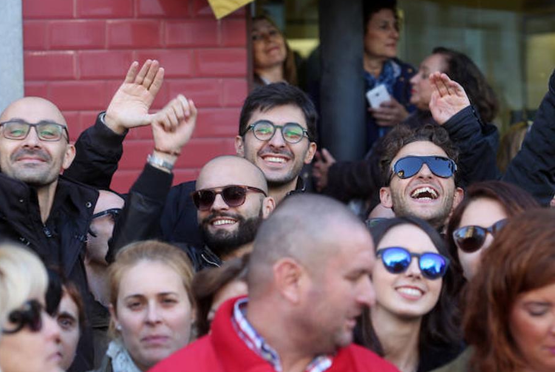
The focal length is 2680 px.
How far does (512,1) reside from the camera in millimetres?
18563

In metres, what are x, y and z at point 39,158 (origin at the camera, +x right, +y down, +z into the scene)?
(-0.96, -0.11, 10.80)

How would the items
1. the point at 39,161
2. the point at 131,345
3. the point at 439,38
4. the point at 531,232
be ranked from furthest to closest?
the point at 439,38 > the point at 39,161 > the point at 131,345 > the point at 531,232

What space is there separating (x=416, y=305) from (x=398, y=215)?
86.5 inches

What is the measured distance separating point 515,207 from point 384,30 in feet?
23.8

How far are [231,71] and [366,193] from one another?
62.9 inches

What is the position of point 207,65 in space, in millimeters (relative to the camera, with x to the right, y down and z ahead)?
(-396, -687, 15232)

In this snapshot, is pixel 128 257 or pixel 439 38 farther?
pixel 439 38

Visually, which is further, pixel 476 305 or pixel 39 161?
pixel 39 161

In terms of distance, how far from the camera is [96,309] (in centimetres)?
1069

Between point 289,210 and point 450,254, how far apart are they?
2.40 metres

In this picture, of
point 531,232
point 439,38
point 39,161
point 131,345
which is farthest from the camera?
point 439,38

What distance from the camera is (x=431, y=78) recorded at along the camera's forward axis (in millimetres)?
11343

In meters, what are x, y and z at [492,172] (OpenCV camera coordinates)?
(0.93, -0.06, 11.65)

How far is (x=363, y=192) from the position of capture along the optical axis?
1404 centimetres

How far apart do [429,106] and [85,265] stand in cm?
318

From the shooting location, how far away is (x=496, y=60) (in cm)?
1869

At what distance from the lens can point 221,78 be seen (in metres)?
15.3

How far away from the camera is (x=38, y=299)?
21.6 ft

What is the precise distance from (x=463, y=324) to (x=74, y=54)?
7.60 metres

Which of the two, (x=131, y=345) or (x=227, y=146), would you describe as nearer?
(x=131, y=345)

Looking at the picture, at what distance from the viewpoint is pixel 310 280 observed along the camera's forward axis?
662 cm

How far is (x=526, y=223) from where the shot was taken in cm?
742
